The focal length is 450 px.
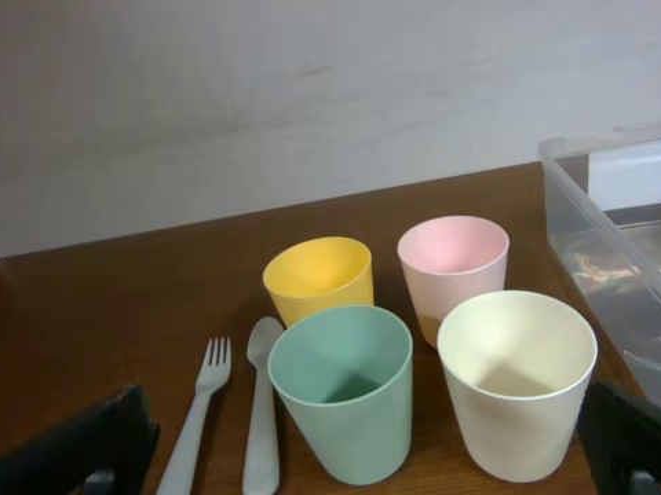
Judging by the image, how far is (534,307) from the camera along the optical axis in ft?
0.790

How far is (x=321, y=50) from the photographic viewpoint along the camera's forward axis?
536 mm

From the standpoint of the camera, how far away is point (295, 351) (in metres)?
0.268

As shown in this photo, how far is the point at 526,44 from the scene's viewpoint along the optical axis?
518 millimetres

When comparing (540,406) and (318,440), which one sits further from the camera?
(318,440)

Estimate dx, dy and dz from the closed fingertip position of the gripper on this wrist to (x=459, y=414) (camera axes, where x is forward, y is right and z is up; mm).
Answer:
(137, 60, -55)

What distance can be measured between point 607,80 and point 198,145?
1.746 feet

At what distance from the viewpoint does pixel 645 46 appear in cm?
51.1

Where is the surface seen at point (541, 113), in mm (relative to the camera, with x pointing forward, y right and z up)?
(558, 275, 175)

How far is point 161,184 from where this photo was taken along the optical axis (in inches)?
24.93

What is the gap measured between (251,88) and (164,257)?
0.238 m

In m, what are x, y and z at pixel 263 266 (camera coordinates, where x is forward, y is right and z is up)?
(0.510, -0.073, -0.021)

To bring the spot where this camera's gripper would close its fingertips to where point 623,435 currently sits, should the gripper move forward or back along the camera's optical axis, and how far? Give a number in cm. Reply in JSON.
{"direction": "back", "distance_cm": 2.0}

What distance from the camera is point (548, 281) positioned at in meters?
0.373

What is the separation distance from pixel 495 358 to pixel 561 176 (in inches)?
6.50

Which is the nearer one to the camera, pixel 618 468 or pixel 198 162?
pixel 618 468

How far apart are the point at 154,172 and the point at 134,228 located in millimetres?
98

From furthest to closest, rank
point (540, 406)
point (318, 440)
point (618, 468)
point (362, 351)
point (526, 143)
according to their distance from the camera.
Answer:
point (526, 143)
point (362, 351)
point (318, 440)
point (540, 406)
point (618, 468)

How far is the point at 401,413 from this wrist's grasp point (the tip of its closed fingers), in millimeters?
156

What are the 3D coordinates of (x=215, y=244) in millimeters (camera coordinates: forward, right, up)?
(587, -145, 4)

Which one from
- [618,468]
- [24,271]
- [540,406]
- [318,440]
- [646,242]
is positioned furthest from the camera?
[24,271]

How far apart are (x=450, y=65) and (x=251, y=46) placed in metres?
0.241

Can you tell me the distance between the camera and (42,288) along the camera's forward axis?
1.927 ft

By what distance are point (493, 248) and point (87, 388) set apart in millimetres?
353

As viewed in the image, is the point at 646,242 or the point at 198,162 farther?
the point at 198,162

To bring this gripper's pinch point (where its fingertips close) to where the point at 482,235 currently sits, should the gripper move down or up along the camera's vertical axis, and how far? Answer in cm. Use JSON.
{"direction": "up", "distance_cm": 4.3}

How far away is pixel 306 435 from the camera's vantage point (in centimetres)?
24.5
